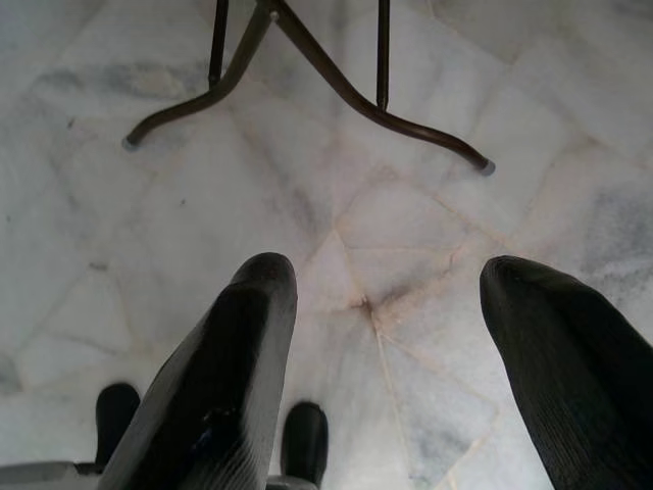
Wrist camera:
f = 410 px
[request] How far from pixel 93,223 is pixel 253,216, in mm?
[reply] About 291 millimeters, straight-line.
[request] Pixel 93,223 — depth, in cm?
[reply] Close to 73.0 centimeters.
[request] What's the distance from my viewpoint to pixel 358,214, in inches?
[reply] Its depth is about 28.1 inches.
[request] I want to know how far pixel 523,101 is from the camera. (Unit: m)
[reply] That's 0.789 meters.
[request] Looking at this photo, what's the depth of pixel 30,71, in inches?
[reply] 32.7 inches.
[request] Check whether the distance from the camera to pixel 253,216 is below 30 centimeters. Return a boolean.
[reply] false
